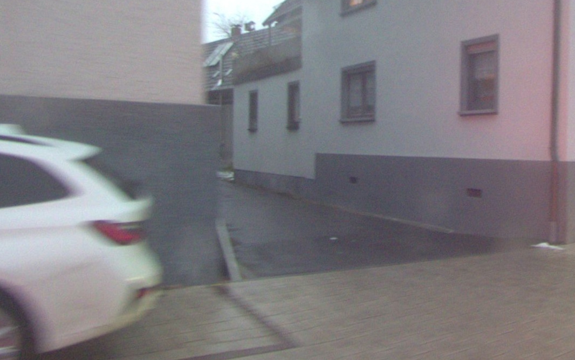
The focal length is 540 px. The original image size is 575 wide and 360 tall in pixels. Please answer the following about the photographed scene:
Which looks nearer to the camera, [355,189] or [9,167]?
[9,167]

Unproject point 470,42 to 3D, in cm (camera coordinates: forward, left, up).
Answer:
(1010, -361, 260)

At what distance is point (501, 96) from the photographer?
30.6 feet

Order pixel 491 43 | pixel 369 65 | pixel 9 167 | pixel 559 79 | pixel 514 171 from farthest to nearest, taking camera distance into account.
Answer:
pixel 369 65 > pixel 491 43 > pixel 514 171 > pixel 559 79 > pixel 9 167

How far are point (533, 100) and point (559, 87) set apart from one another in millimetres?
637

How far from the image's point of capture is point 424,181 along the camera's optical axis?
11.2 metres

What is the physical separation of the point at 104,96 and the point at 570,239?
276 inches

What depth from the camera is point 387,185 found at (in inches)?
489

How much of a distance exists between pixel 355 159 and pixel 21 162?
10.8 metres

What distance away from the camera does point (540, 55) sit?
852cm

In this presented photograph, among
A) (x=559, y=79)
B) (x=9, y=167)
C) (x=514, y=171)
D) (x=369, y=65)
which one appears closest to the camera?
(x=9, y=167)

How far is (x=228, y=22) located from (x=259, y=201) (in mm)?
8901

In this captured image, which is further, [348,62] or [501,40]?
[348,62]

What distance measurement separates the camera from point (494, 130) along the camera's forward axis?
9515 millimetres

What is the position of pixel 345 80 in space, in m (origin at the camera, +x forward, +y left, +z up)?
(14.20, -1.57, 2.55)

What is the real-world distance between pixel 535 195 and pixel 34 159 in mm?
7734

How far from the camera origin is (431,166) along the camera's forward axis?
11.0 metres

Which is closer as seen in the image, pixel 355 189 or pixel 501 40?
pixel 501 40

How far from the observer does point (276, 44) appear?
58.8 feet

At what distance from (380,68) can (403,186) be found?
2862mm

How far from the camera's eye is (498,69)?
935 centimetres

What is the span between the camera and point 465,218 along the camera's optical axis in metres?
10.2

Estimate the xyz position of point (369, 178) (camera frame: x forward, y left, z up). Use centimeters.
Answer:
(1302, -203, 2)
